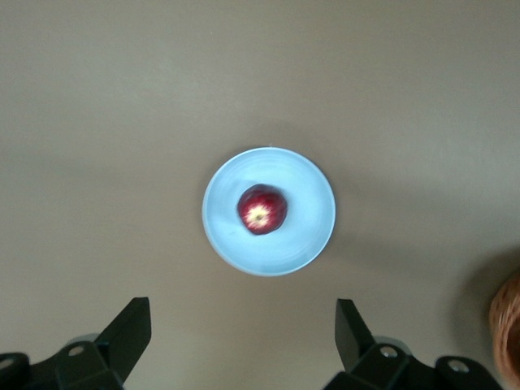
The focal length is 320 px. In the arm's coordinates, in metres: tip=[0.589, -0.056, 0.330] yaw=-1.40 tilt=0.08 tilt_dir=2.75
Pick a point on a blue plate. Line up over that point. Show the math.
Blue plate: at (279, 252)
Going straight down, the gripper lands at: (263, 215)
Gap right in the picture ≈ 0.020 m
Gap up in the picture ≈ -0.077 m
Picture right, in the arm's axes = (cos(yaw), sin(yaw)) = (cos(-1.40), sin(-1.40)) = (0.170, -0.985)
Picture up, in the arm's axes = (-sin(yaw), cos(yaw)) = (0.985, 0.170)
Move = gap right × picture right + gap up × picture up = 0.020 × (0.170, -0.985) + (-0.077) × (0.985, 0.170) = (-0.072, -0.033) m
Goal = tip + move = (0.589, -0.056) + (-0.072, -0.033) = (0.517, -0.089) m
Distance to move = √((-0.072)² + (-0.033)²) = 0.079 m
Already lined up (within 0.02 m)? 0.079 ≥ 0.02, so no
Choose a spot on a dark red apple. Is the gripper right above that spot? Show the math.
Dark red apple: at (262, 205)
Going straight down, the gripper lands at: (263, 215)
Gap right in the picture ≈ -0.001 m
Gap up in the picture ≈ 0.013 m
Picture right, in the arm's axes = (cos(yaw), sin(yaw)) = (cos(-1.40), sin(-1.40)) = (0.170, -0.985)
Picture up, in the arm's axes = (-sin(yaw), cos(yaw)) = (0.985, 0.170)
Move = gap right × picture right + gap up × picture up = -0.001 × (0.170, -0.985) + 0.013 × (0.985, 0.170) = (0.013, 0.003) m
Goal = tip + move = (0.589, -0.056) + (0.013, 0.003) = (0.602, -0.053) m
Distance to move = √(0.013² + 0.003²) = 0.013 m
Lined up (within 0.02 m)? 0.013 < 0.02, so yes
